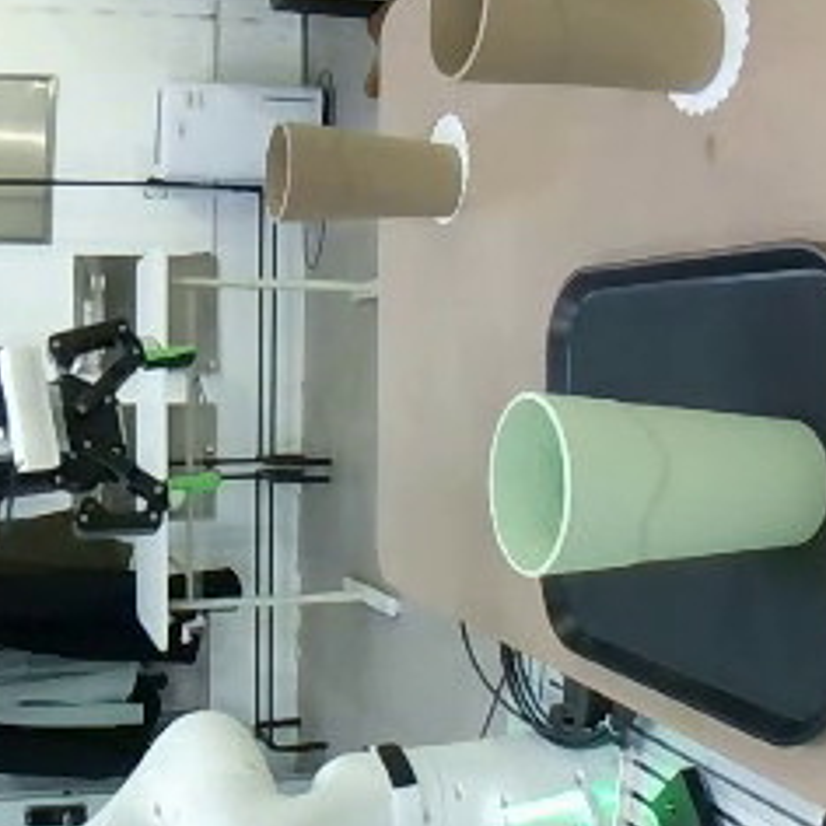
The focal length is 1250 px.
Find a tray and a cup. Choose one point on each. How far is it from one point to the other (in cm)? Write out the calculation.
Tray: pixel (750, 330), depth ~ 66.0 cm
Cup: pixel (603, 481), depth ~ 55.1 cm
Difference across the image ~ 14.7 cm
Depth difference = 66.0 - 55.1 = 10.9 cm
Total distance = sqrt(difference across the image**2 + depth difference**2) = sqrt(14.7**2 + 10.9**2) = 18.3 cm
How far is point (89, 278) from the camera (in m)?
4.273
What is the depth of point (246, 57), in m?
4.295
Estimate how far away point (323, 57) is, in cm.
429.8
